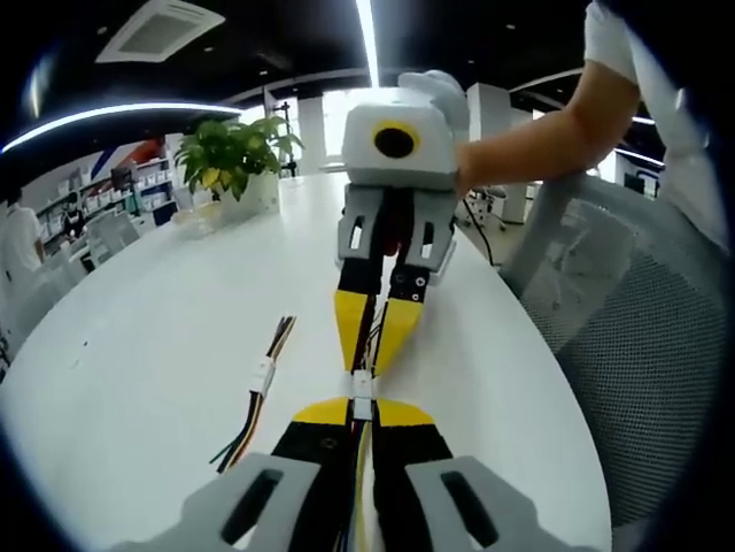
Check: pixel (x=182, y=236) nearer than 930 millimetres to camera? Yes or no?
yes
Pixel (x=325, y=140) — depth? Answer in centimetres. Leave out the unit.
437.5
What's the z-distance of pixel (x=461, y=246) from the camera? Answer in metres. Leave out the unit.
0.372
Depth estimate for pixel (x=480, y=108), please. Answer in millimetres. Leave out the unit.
3326
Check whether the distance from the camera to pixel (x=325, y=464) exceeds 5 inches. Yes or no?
no
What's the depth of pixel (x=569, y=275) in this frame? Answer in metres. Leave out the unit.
0.200
